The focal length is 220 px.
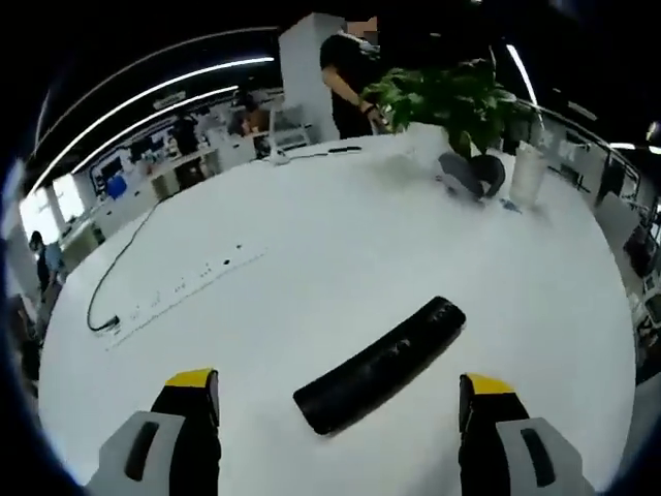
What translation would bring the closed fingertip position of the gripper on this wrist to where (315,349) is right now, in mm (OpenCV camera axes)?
(-20, 19, 47)

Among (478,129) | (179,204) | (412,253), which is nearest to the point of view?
(412,253)

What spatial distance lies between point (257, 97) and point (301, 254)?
150.89 inches

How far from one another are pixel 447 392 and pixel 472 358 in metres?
0.04

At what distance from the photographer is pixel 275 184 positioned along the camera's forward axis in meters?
0.48

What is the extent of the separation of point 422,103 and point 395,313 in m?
0.41

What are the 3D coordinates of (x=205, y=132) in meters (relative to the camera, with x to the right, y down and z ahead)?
(-1.780, -1.726, 2.027)

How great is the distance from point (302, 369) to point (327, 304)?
6.9 centimetres

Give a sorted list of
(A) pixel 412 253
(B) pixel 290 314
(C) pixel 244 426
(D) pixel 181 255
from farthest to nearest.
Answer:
(D) pixel 181 255, (A) pixel 412 253, (B) pixel 290 314, (C) pixel 244 426

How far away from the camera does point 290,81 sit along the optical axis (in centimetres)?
198.8

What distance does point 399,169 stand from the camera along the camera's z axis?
0.51m

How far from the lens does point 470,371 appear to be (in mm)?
142

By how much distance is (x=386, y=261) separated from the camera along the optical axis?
9.77 inches

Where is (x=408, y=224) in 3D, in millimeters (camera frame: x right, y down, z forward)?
(97, -60, 306)

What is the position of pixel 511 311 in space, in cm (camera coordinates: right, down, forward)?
(18.1, 4.9, 17.8)

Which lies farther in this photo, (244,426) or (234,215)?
(234,215)

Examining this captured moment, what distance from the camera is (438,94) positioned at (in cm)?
30.7

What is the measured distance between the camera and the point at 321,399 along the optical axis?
0.13 meters

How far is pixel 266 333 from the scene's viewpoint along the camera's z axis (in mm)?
184

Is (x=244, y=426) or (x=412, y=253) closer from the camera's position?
(x=244, y=426)

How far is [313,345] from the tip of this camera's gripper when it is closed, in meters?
0.06

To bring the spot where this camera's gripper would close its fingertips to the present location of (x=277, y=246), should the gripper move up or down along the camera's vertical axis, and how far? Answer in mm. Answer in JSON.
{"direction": "up", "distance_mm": 76}

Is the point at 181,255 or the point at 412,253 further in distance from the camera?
the point at 181,255

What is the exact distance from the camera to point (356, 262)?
25.0cm

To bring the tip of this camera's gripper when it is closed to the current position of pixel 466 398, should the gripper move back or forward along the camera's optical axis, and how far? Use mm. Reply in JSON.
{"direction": "back", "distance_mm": 50}

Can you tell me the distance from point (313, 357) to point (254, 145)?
238.0 cm
